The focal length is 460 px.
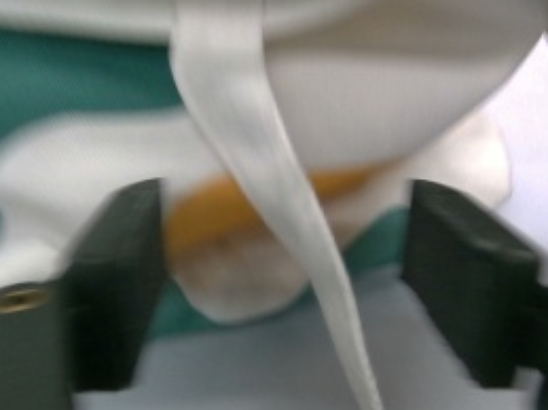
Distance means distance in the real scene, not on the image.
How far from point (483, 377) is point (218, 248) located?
11.4 centimetres

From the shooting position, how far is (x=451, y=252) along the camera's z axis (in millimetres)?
86

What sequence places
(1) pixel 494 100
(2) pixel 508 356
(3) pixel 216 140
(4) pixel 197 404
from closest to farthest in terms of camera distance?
1. (2) pixel 508 356
2. (3) pixel 216 140
3. (4) pixel 197 404
4. (1) pixel 494 100

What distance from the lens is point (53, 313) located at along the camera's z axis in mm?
62

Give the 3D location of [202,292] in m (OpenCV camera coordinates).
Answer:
(-0.027, 0.032, 0.169)

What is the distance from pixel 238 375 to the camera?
156mm

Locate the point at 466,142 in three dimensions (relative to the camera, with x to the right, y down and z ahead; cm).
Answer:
(8.0, -2.6, 19.2)

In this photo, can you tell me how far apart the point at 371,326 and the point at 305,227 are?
7.6 cm

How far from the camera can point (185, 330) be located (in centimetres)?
16.9

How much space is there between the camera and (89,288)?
70 mm

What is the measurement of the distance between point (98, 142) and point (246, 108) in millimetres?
50

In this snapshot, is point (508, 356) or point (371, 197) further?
point (371, 197)

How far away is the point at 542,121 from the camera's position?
22.4 cm

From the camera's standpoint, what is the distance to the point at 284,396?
5.92 inches

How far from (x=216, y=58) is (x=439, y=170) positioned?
10.7cm

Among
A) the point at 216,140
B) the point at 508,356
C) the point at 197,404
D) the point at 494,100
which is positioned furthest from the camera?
the point at 494,100

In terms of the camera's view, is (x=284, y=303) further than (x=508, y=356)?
Yes

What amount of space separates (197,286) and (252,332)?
26mm

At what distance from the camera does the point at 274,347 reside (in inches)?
6.37

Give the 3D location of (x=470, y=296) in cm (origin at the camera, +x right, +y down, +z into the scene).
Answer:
(3.4, 1.6, 8.0)

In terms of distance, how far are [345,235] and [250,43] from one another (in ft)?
0.28

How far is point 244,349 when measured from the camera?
0.532ft

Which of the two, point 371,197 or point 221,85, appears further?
point 371,197
